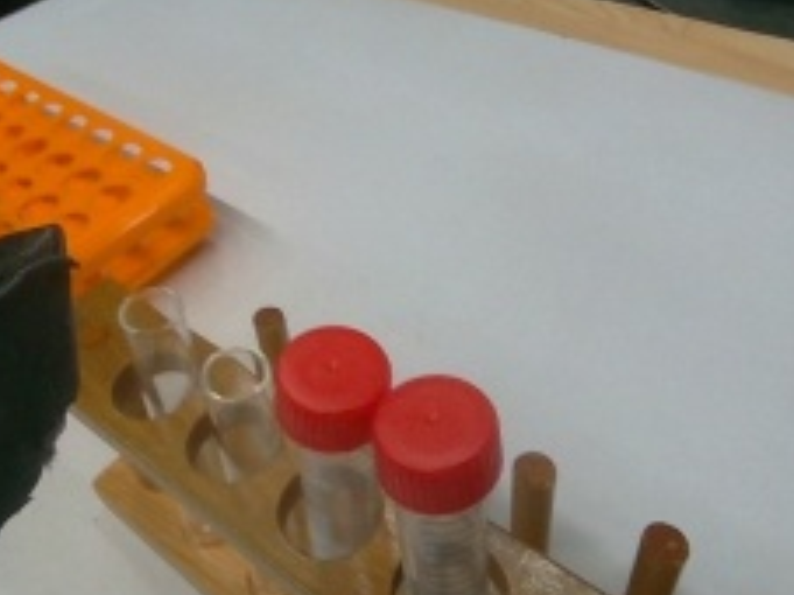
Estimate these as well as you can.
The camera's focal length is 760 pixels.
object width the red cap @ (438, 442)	1.9 cm.
